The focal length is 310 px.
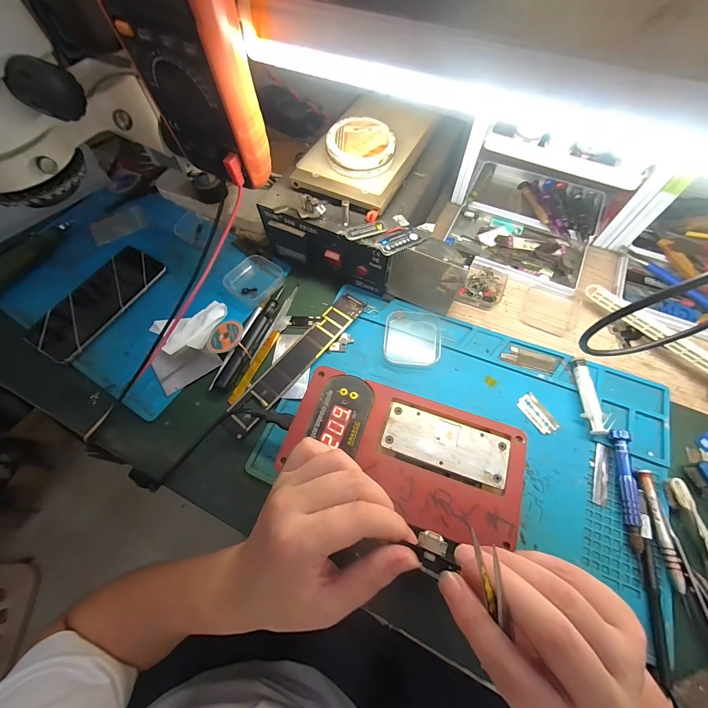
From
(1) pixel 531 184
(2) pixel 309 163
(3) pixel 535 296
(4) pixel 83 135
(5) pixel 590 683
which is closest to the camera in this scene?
(5) pixel 590 683

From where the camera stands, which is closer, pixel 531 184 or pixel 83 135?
pixel 83 135

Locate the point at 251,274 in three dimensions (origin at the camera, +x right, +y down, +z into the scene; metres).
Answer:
(-0.137, -0.106, 0.416)

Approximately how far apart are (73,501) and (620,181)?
1.492 meters

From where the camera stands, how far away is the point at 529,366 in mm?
349

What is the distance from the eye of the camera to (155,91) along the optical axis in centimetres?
23.5

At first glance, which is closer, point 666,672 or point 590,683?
point 590,683

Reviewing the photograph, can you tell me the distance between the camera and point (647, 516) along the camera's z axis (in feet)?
0.913

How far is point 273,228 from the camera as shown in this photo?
0.368 m

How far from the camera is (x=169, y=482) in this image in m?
0.297

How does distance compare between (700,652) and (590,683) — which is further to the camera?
(700,652)

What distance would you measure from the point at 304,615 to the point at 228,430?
0.179m

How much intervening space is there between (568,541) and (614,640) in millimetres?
137

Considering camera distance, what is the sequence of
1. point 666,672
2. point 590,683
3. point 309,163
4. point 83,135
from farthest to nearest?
point 309,163 > point 83,135 > point 666,672 > point 590,683

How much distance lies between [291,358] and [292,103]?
1.378ft

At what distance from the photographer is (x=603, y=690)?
141 mm

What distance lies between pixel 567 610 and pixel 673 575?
20.1cm

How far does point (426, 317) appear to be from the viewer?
1.228 feet

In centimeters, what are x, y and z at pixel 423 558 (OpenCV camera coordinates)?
(4.2, 12.2, 18.6)

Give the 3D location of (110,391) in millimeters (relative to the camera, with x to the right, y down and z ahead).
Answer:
(-275, 43, 351)

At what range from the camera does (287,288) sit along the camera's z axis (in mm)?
402

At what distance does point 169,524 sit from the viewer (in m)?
0.999

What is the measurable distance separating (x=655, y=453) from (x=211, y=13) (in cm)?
49.6
